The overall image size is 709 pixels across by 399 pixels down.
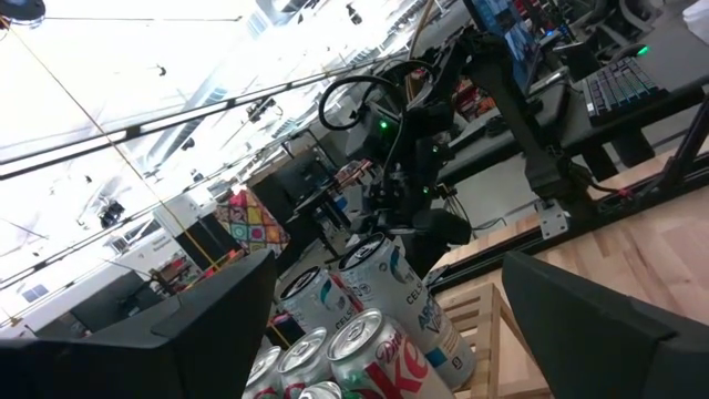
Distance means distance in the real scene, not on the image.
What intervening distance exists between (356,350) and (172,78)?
172.13 inches

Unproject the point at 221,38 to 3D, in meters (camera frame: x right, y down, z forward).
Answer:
(-1.572, -1.892, 4.103)

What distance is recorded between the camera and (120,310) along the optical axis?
283.0 cm

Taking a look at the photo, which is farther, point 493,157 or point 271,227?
point 271,227

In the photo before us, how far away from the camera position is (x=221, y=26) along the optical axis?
13.146ft

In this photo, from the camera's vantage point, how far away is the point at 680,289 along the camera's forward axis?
0.462m

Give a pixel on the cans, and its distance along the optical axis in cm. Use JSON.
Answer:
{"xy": [366, 321], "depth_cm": 28.6}

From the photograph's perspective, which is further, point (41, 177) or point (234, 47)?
point (234, 47)

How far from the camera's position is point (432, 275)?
909 millimetres

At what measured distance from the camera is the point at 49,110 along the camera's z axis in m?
2.908

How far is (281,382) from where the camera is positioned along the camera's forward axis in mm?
312

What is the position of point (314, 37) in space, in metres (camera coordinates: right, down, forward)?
(-0.585, -2.228, 4.813)

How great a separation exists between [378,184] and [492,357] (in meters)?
0.221

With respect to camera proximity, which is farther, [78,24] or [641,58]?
[78,24]

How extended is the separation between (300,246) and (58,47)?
3320mm

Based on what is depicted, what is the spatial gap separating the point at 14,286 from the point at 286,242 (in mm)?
2828

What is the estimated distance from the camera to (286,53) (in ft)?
15.678

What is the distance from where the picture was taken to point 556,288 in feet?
0.266
